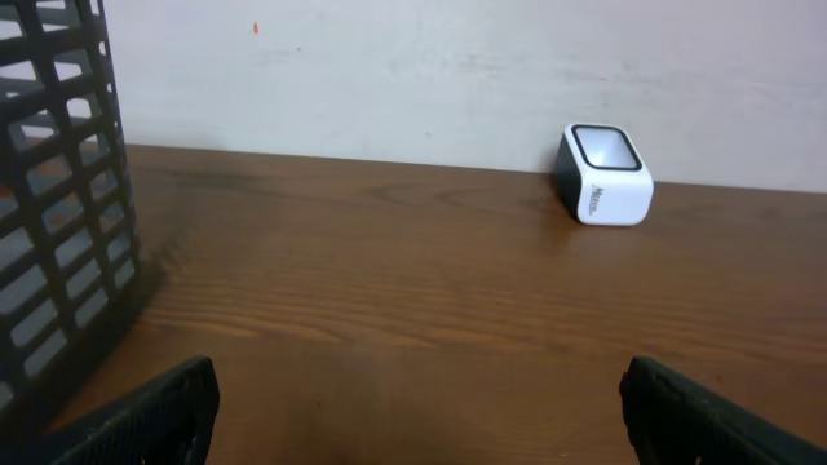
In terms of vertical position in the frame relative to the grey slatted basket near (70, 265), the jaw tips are further down.
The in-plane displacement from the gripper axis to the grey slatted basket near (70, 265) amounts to 19.7 centimeters to the left and 4.8 centimeters down.
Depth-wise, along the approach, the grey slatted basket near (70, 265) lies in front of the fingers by 13.3 centimeters.
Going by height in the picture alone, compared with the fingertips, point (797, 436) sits lower.
